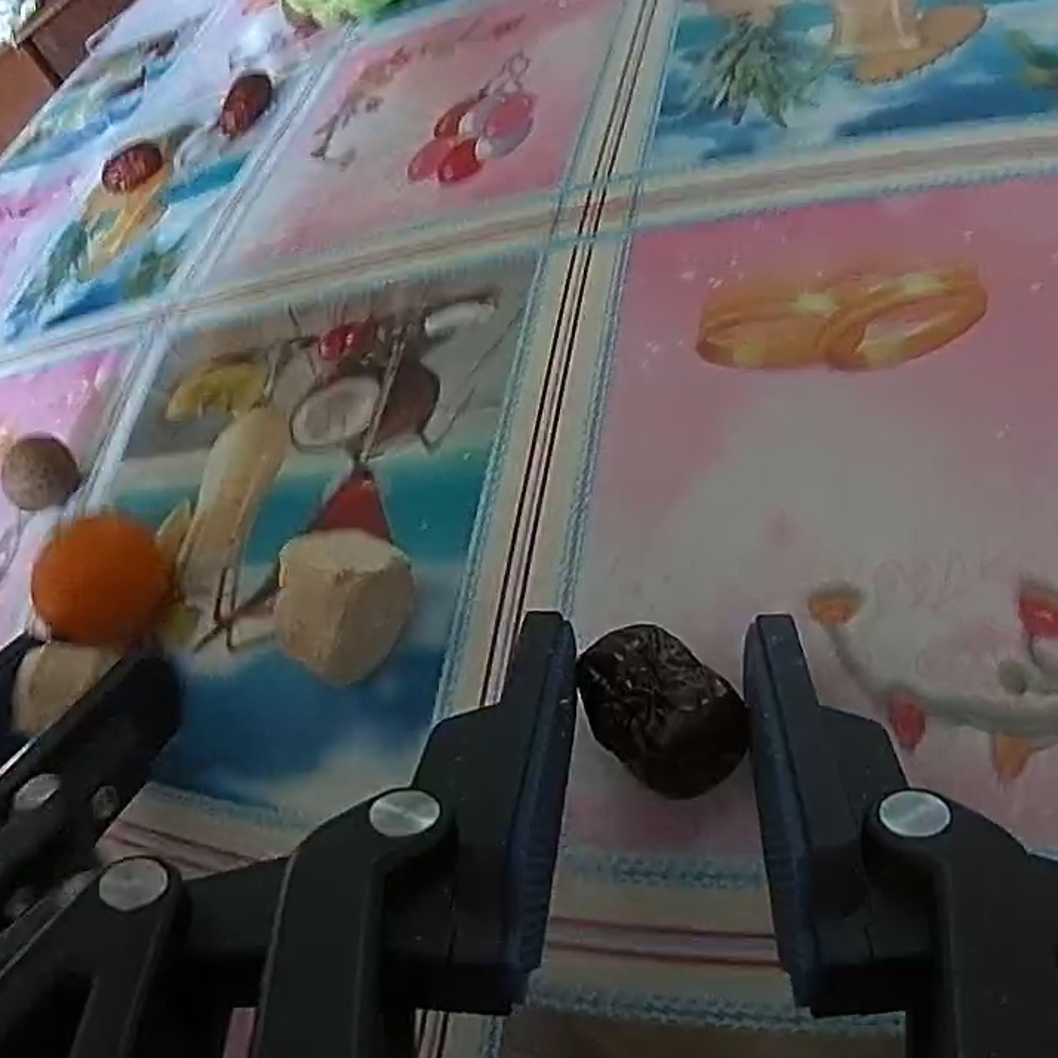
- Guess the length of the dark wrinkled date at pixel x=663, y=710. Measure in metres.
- About 0.026 m.
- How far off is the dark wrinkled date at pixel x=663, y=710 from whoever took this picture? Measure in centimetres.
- Roughly 11.3 cm.
